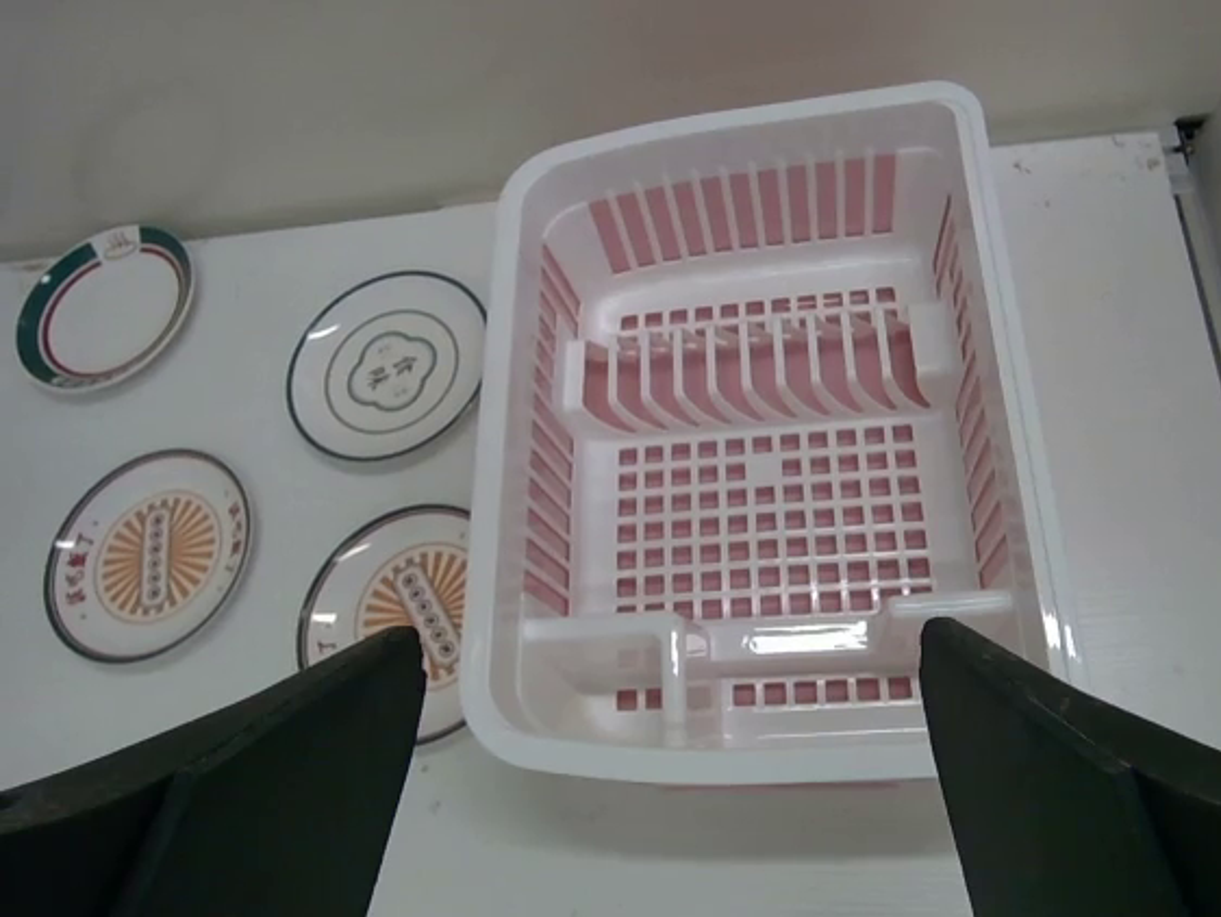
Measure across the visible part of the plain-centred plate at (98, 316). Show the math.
Actual span: about 17.8 cm
Opposite edges: (36, 379), (176, 239)
Apparent span = sqrt((176 - 36)^2 + (379 - 239)^2) = 198 px
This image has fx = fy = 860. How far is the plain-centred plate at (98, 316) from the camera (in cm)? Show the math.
Depth = focal length * actual span / apparent span = 860 * 17.8 / 198 = 77.3 cm
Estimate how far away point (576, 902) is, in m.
0.545
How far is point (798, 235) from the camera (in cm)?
64.8
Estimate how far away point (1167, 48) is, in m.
0.637
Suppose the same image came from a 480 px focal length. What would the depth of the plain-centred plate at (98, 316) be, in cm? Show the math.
Depth = focal length * actual span / apparent span = 480 * 17.8 / 198 = 43.2 cm
